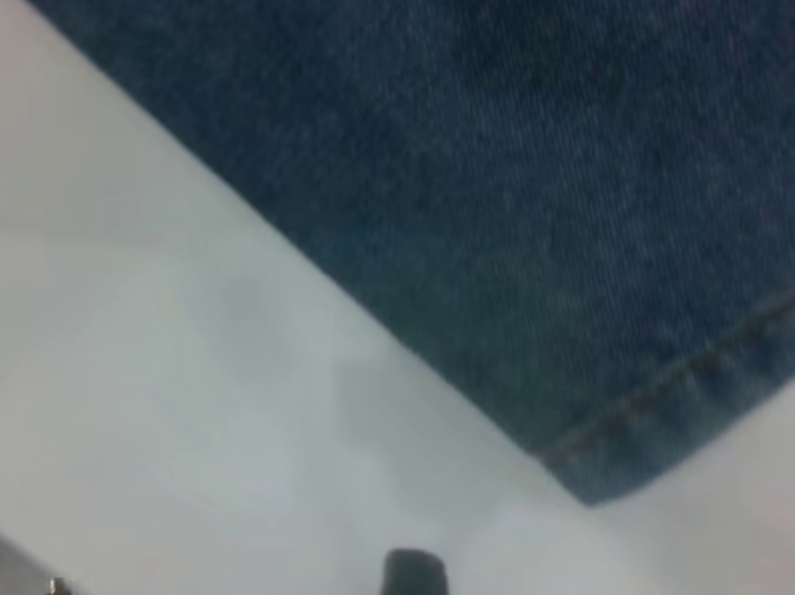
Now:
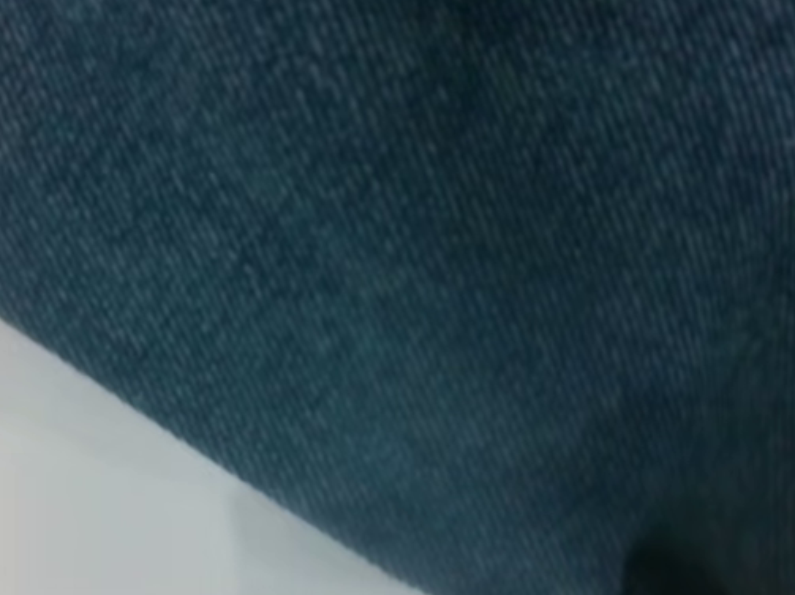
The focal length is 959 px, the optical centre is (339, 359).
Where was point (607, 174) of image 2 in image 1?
[559, 120]
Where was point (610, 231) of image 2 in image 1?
[560, 153]
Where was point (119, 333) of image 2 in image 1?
[272, 201]
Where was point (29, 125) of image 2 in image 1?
[233, 76]
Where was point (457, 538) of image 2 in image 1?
[462, 342]
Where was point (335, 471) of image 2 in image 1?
[392, 295]
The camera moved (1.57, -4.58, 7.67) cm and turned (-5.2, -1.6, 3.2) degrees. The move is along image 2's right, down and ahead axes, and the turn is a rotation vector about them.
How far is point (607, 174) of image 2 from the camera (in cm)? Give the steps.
In image 1: (559, 120)
Lens distortion: small
Corrected for the turn = (559, 120) rotated by (5.2, 1.6, -3.2) degrees = (577, 10)
Shift in y = 10 - 174 = -164 px
Pixels from centre = 10 - 359 = -349 px
Depth = (focal length * move down - pixels from centre * move ahead) / shift = (959 * (-4.58) - (-349) * 7.67) / (-164) = (-4392.22 - (-2676.83)) / (-164) = -1715.39 / (-164) = 10.5 cm
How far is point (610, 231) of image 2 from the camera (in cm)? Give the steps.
In image 1: (560, 153)
Lens distortion: small
Corrected for the turn = (560, 153) rotated by (5.2, 1.6, -3.2) degrees = (580, 45)
Shift in y = 45 - 231 = -186 px
Pixels from centre = 45 - 359 = -314 px
Depth = (focal length * move down - pixels from centre * move ahead) / shift = (959 * (-4.58) - (-314) * 7.67) / (-186) = (-4392.22 - (-2408.38)) / (-186) = -1983.84 / (-186) = 10.7 cm
